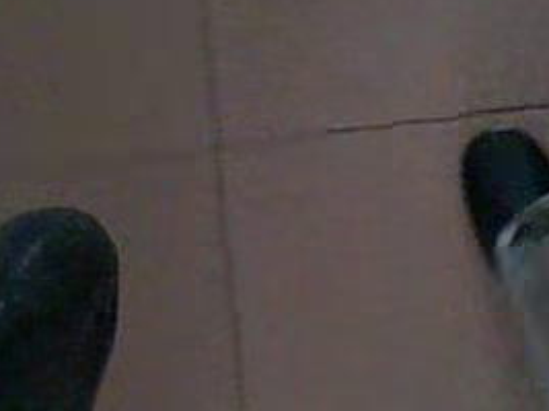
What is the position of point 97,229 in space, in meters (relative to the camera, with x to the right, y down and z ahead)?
(-0.020, 0.003, 0.099)

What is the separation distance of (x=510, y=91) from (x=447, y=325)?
0.601ft

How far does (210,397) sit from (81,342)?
617 mm

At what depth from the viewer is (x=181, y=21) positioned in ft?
2.25

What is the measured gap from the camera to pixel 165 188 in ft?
2.27

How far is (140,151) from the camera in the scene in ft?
2.30

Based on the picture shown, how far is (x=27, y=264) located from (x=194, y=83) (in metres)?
0.61

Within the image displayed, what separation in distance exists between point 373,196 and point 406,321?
0.10m

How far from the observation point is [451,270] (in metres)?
0.62

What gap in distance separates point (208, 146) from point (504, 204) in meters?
0.24

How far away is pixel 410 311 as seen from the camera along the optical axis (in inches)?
25.09

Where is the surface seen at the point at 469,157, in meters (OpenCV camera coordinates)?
(0.148, -0.036, 0.621)

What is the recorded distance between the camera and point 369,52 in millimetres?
641

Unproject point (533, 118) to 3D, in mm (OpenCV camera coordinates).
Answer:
(193, -64, 607)

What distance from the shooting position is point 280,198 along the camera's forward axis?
26.17 inches

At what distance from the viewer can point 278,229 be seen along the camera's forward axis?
2.186 feet

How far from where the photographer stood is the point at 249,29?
0.67 m

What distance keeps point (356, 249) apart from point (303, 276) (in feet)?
0.16
